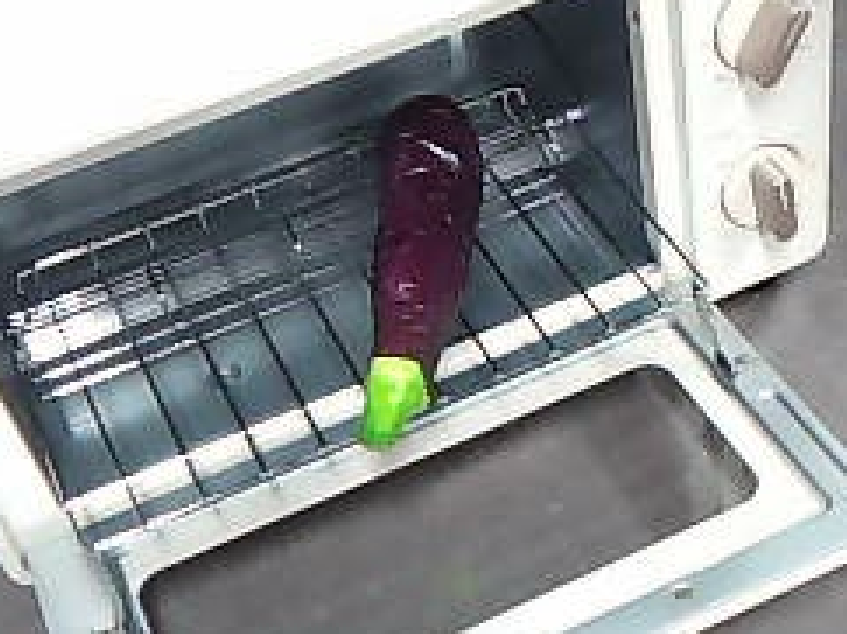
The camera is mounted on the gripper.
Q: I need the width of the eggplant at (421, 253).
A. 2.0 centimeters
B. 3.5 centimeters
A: B
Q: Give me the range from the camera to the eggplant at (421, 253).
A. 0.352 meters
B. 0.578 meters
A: B
